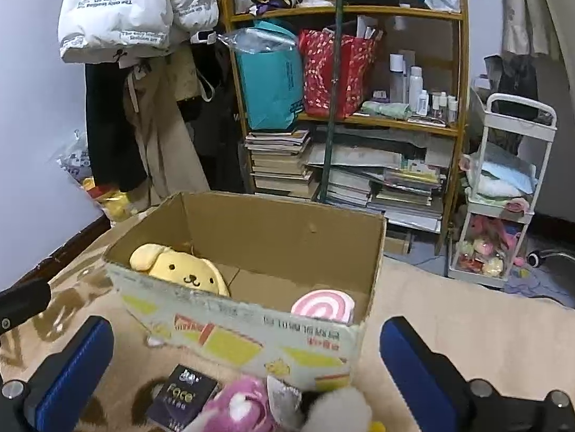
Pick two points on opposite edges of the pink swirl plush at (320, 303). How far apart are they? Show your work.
Real size ≈ 5.3 cm
Edge pixels: (297, 299), (353, 309)
Apparent size = √((353 - 297)² + (309 - 299)²) = 57 px
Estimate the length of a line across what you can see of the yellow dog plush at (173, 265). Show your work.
Real size ≈ 10.6 cm
Edge pixels: (132, 253), (223, 280)
Apparent size = √((223 - 132)² + (280 - 253)²) = 95 px
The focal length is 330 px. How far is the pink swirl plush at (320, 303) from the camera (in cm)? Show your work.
Depth = focal length · real size / apparent size = 330 · 5.3 / 57 = 30.7 cm
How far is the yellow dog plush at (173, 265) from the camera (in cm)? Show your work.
Depth = focal length · real size / apparent size = 330 · 10.6 / 95 = 36.8 cm
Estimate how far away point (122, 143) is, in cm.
99.6
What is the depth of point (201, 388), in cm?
26.8
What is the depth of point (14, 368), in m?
0.332
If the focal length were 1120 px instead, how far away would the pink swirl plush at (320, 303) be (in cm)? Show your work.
Depth = focal length · real size / apparent size = 1120 · 5.3 / 57 = 104.1 cm
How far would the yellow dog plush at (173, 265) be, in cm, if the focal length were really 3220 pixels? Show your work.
Depth = focal length · real size / apparent size = 3220 · 10.6 / 95 = 359.3 cm
